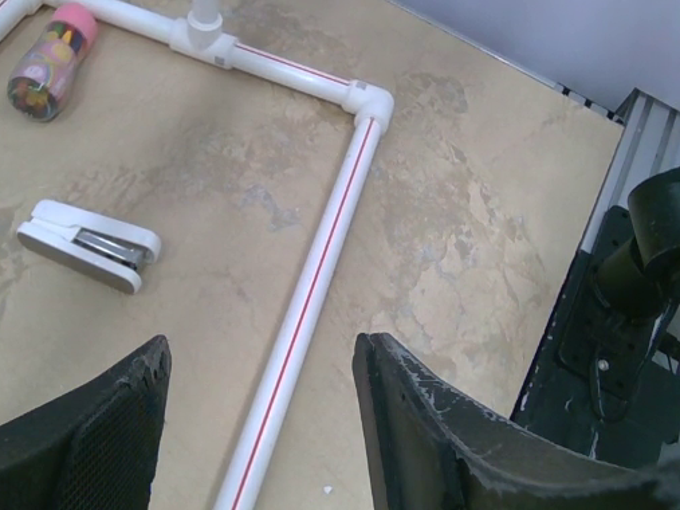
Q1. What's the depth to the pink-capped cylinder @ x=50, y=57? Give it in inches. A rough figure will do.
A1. 19

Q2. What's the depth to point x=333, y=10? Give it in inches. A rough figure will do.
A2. 26

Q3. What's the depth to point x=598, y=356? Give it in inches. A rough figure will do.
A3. 19

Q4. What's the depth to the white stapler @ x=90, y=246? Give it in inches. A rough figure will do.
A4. 17

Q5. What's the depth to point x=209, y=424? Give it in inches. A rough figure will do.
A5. 16

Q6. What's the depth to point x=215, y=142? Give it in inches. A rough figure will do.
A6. 21

